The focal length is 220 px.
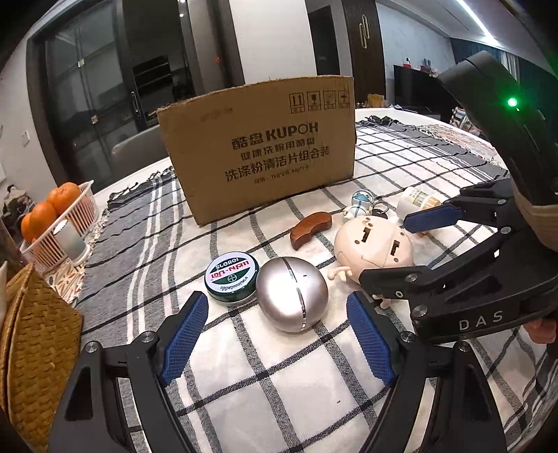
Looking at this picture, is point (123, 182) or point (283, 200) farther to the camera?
point (123, 182)

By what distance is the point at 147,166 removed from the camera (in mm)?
588

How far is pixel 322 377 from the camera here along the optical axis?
11.2cm

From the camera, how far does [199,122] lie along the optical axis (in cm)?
18.5

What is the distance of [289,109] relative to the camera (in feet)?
0.685

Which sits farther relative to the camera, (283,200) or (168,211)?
(168,211)

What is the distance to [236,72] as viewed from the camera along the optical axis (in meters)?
1.170

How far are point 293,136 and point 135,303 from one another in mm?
250

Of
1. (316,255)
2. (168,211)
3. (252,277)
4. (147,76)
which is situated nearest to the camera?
(252,277)

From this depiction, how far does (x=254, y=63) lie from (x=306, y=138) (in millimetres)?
1410

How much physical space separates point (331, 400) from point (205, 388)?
0.086 metres

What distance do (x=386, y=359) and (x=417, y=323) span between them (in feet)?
0.068

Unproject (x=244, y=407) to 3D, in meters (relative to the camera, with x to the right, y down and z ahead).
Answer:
(-0.022, 0.116, 0.101)

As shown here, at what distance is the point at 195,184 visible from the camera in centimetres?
22.2

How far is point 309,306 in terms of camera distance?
0.131m

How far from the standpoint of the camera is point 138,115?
1.100 m

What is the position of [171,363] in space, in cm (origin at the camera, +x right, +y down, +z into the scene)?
(-4.2, 5.3, 6.4)

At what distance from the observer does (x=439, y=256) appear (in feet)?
0.556

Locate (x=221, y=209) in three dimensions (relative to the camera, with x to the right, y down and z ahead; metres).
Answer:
(-0.069, -0.021, 0.254)

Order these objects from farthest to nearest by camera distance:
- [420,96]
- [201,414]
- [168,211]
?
1. [420,96]
2. [168,211]
3. [201,414]

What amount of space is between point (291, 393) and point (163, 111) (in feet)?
0.836

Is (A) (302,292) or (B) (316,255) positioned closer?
(A) (302,292)

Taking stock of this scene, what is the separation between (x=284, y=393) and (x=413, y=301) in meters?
0.097
